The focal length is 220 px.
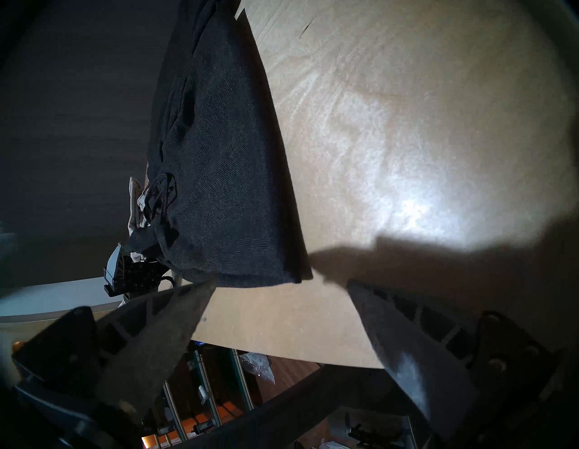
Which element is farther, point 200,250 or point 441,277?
point 200,250

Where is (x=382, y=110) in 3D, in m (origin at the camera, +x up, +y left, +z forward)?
(0.051, -0.043, 0.093)

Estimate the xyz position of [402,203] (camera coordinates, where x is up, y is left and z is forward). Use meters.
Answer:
(0.008, -0.050, 0.091)

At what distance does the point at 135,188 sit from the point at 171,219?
0.40m

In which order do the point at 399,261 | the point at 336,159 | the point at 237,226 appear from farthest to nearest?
1. the point at 237,226
2. the point at 336,159
3. the point at 399,261

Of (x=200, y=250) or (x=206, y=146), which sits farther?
(x=200, y=250)

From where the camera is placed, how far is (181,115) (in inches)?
10.25

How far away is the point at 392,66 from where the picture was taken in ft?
0.28

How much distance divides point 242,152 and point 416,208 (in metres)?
0.14

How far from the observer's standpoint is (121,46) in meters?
0.71

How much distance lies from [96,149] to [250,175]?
60.32 inches

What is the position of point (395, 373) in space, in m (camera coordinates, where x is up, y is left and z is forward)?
(-0.053, -0.039, 0.070)

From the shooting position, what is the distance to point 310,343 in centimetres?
14.5

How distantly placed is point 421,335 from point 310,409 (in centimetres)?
61.3

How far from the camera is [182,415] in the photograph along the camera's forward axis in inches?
62.44

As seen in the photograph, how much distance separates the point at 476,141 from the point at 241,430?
61.2 centimetres

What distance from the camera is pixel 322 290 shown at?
0.13m

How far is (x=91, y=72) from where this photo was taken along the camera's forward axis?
742 millimetres

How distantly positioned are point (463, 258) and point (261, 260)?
11.8 cm

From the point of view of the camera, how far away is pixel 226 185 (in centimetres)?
21.1

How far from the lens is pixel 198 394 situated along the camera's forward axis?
1716mm

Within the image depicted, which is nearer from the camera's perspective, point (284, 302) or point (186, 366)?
point (284, 302)

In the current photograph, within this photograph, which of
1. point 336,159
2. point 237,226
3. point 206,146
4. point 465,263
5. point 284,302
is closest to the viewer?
point 465,263
